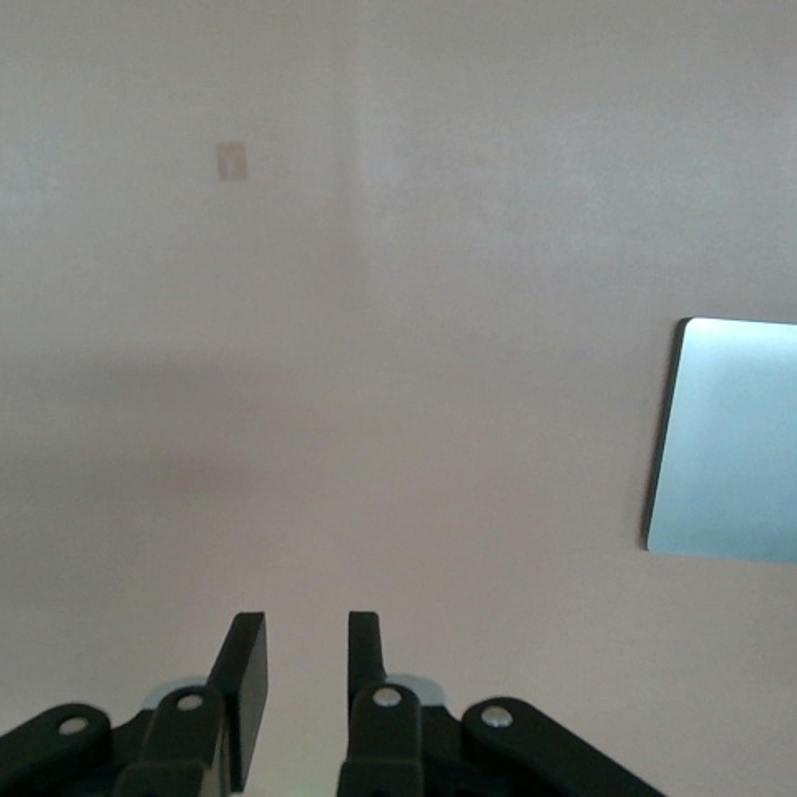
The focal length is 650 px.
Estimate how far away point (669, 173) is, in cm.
51.2
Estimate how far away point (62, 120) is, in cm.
52.0
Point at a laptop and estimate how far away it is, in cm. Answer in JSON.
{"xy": [764, 474], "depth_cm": 55.6}
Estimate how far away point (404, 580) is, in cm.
59.5
